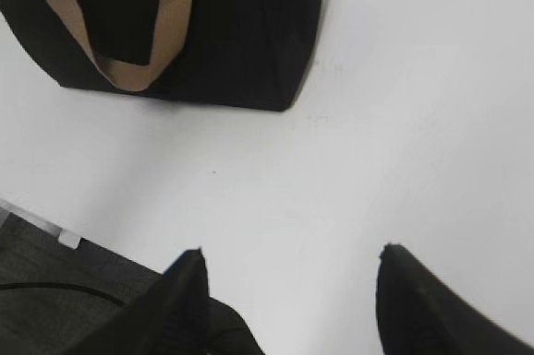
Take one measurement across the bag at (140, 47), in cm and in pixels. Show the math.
True span ≈ 26.2 cm
Opposite edges: (25, 47), (312, 47)
Apparent span = 312 - 25 = 287 px
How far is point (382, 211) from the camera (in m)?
0.37
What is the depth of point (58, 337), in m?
1.16
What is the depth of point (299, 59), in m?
0.40
